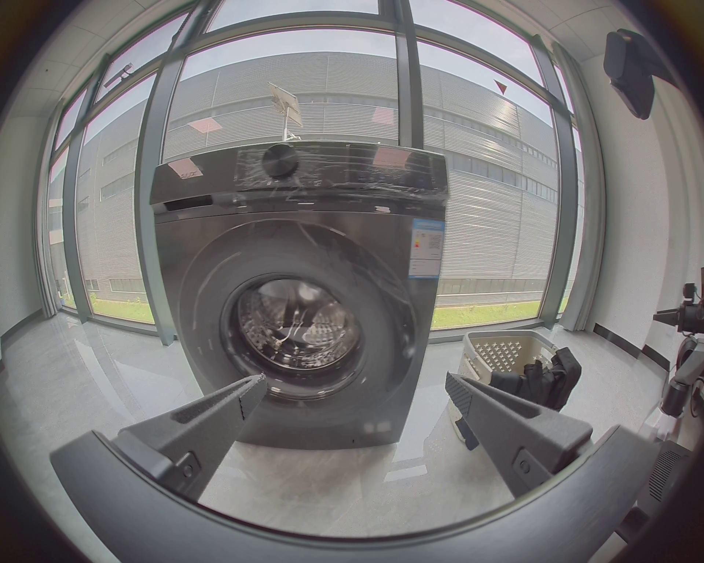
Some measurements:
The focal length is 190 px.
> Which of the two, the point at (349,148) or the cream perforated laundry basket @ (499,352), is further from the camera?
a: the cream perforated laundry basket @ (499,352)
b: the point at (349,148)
a
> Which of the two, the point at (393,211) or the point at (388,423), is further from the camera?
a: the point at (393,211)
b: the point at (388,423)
b
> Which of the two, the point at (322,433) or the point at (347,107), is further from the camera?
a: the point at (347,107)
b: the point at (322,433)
a
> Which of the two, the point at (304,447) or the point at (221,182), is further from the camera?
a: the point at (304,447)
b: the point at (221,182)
a
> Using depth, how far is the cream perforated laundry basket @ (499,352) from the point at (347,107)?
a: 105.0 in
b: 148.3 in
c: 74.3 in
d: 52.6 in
d
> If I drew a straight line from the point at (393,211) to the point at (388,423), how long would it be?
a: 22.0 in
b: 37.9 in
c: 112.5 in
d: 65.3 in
a
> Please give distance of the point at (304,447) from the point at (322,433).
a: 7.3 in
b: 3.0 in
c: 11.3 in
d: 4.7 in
d
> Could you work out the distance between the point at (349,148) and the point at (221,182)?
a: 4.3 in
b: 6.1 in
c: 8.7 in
c
